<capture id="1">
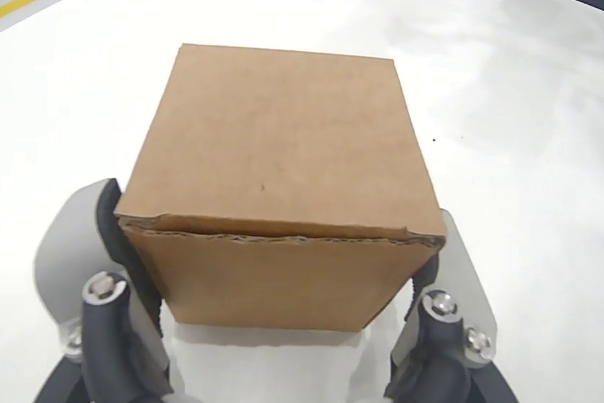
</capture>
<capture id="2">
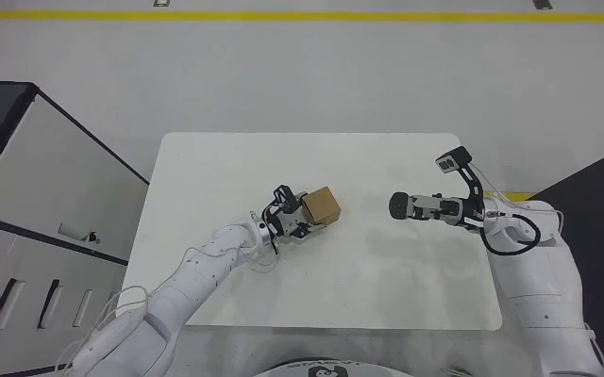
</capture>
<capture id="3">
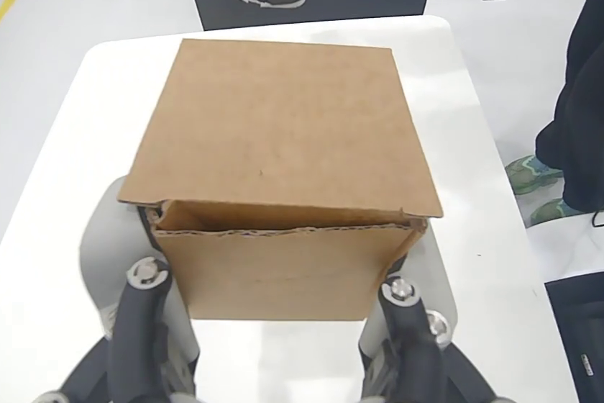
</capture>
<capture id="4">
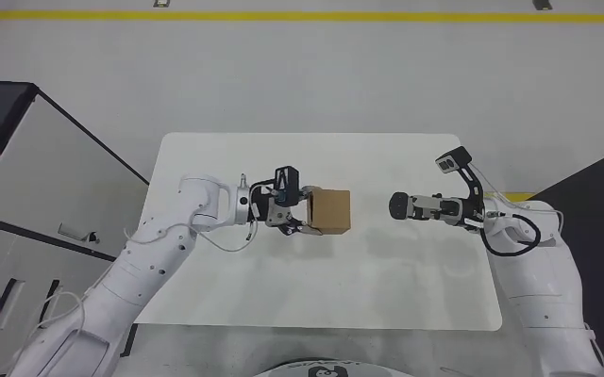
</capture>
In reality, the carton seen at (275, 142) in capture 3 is 0.082 m wide.
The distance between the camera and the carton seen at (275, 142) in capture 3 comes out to 0.100 m.
